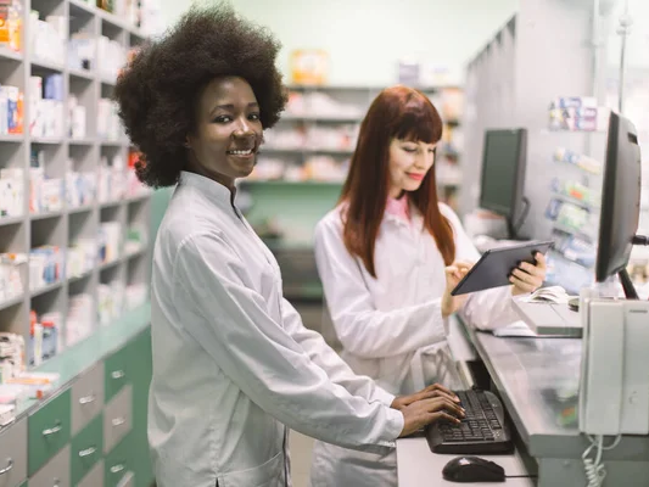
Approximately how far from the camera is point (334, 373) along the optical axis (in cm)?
208

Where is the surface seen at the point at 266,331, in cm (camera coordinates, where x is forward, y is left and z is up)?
(170, 12, -18)

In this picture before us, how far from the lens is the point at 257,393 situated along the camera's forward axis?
5.63 ft

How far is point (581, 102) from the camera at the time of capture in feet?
12.7

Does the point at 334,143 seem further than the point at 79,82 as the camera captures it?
Yes

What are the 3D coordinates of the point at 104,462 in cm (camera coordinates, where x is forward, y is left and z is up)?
(358, 94, -93)

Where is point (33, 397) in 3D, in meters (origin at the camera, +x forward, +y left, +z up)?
(2.94, 1.01, -0.54)

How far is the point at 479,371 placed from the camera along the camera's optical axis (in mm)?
2891

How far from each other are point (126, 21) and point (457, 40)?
549 cm

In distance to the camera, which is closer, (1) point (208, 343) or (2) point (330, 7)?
(1) point (208, 343)

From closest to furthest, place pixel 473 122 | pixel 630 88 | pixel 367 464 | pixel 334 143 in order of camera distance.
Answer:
pixel 367 464, pixel 630 88, pixel 473 122, pixel 334 143

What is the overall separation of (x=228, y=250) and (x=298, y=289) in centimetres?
723

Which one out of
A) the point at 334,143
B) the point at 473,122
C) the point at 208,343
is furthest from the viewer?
the point at 334,143

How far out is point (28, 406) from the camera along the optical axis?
2832mm

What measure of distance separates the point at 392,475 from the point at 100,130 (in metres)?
2.64

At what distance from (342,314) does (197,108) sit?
0.83 m

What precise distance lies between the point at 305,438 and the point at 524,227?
1.86 meters

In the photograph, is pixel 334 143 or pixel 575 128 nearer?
pixel 575 128

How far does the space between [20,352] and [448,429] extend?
6.46 feet

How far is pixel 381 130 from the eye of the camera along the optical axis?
2.55 m

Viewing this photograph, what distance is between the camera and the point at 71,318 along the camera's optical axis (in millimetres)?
3989

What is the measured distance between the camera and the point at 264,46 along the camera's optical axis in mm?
2069

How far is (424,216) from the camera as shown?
8.60 feet
